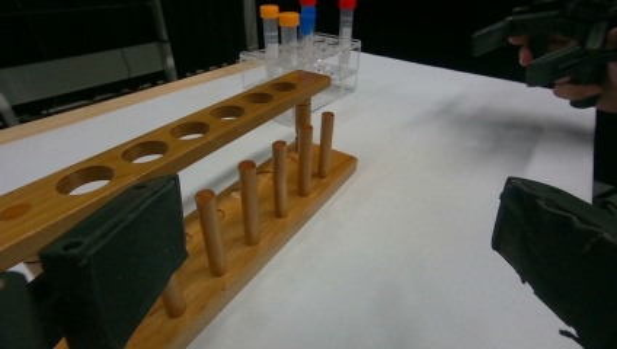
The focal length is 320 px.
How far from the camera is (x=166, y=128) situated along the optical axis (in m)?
0.182

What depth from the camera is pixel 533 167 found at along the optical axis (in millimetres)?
313

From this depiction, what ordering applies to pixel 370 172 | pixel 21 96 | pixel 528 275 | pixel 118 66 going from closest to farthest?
pixel 528 275, pixel 370 172, pixel 21 96, pixel 118 66

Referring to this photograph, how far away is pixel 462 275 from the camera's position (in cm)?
20.5

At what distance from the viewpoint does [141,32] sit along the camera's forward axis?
1934 mm

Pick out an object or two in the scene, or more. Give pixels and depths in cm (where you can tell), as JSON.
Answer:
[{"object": "wooden test-tube rack", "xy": [249, 204], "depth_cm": 18.3}, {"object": "clear plastic rack", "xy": [320, 58]}]

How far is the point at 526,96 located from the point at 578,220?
0.513 metres

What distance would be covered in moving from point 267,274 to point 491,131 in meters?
0.323

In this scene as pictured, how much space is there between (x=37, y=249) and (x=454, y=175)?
11.98 inches

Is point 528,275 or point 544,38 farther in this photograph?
point 544,38

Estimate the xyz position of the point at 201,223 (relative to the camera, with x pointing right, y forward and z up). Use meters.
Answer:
(-0.054, 0.159, -0.024)

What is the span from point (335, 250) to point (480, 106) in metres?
0.345

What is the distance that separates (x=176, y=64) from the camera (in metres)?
2.262

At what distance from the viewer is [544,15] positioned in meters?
0.318

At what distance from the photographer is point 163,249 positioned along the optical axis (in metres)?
0.076

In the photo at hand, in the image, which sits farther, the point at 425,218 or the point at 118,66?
the point at 118,66

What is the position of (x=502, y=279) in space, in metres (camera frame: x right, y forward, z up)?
(0.125, 0.203, -0.068)

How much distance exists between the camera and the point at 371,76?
1.794 ft
